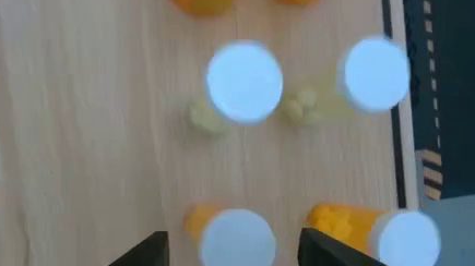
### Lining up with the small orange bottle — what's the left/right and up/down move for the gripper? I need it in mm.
1 millimetre to the right, 4 millimetres down

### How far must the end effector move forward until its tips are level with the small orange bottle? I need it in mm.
6 millimetres

